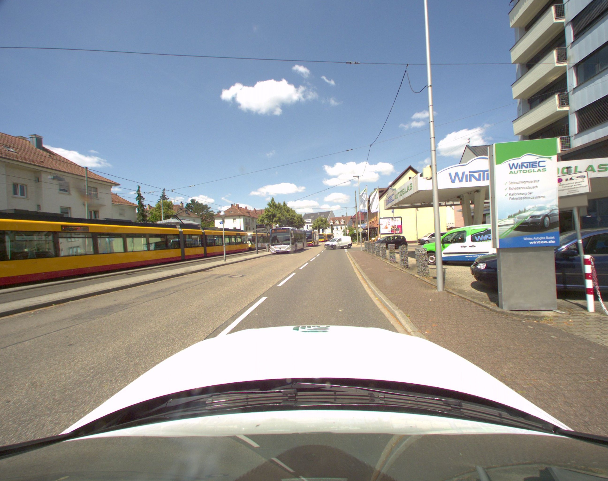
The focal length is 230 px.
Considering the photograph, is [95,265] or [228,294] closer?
[228,294]

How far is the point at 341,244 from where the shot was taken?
32498mm

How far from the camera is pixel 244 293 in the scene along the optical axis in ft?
21.6

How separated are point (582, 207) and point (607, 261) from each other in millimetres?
13870

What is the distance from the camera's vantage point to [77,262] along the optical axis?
12044 millimetres

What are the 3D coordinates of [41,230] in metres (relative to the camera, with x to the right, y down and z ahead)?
(-12.54, -0.40, 10.70)

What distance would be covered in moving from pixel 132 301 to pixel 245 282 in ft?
10.7

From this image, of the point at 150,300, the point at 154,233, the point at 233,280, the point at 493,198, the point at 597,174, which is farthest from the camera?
the point at 154,233

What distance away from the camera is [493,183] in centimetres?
416

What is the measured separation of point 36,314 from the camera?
5348mm

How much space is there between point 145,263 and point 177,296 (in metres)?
12.6

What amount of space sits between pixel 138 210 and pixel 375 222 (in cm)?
4845

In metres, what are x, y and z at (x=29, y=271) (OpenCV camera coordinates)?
(-12.45, 1.43, 10.16)

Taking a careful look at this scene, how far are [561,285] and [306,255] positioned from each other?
60.5 ft

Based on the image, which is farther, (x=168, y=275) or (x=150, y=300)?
(x=168, y=275)

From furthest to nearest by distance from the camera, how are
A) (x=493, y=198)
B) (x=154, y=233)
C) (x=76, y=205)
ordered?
(x=76, y=205), (x=154, y=233), (x=493, y=198)

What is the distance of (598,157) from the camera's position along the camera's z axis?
9832mm

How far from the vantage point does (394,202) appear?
1524 cm

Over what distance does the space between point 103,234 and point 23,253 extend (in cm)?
560

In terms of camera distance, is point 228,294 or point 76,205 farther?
point 76,205

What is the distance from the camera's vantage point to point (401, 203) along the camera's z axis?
58.9ft

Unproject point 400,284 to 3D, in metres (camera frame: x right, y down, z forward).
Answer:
(2.81, 1.35, 6.94)

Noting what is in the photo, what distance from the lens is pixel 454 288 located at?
5.96 meters
